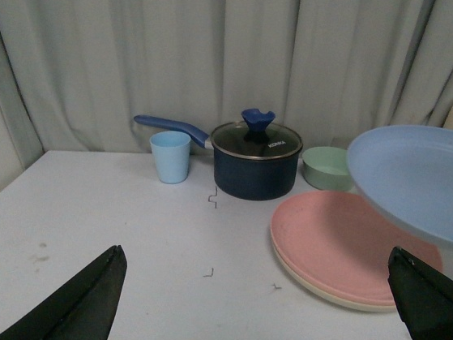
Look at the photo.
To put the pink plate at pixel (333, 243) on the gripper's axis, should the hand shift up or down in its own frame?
Move down.
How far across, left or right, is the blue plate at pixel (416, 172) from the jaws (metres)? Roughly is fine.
That's 0.25 metres to the right.
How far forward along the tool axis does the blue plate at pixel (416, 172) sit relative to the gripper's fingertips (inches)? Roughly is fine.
12 inches or so.
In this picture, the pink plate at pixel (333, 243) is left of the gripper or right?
Easy: right.
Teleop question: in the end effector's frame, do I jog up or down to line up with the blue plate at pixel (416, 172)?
Shift down.
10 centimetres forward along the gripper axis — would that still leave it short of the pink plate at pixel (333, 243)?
Yes.
